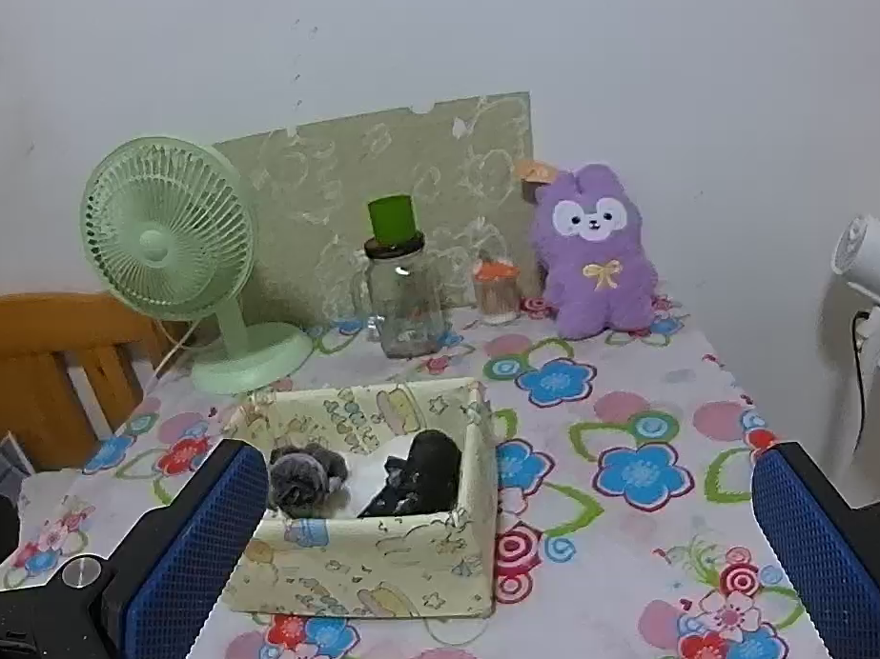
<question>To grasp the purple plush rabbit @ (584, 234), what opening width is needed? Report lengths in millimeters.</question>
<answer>117 mm.</answer>
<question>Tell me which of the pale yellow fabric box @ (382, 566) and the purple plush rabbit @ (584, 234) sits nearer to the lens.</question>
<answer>The pale yellow fabric box.</answer>
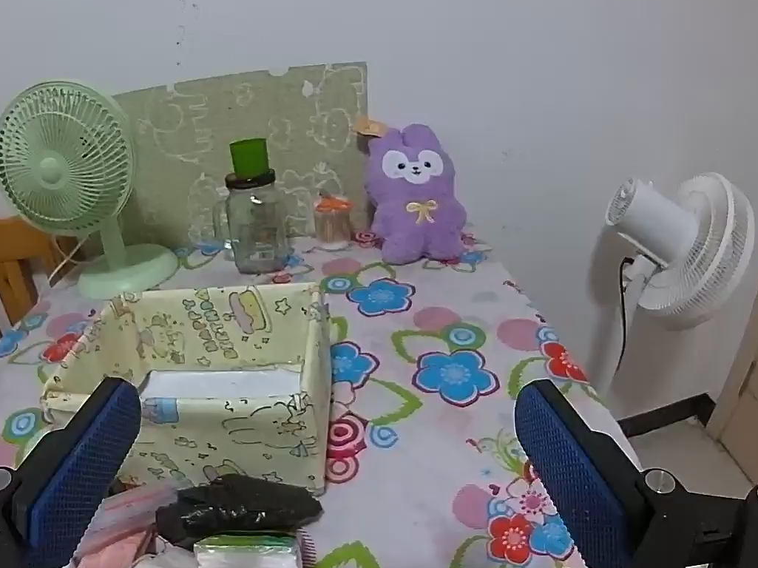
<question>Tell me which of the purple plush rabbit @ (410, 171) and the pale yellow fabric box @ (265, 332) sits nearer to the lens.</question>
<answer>The pale yellow fabric box.</answer>
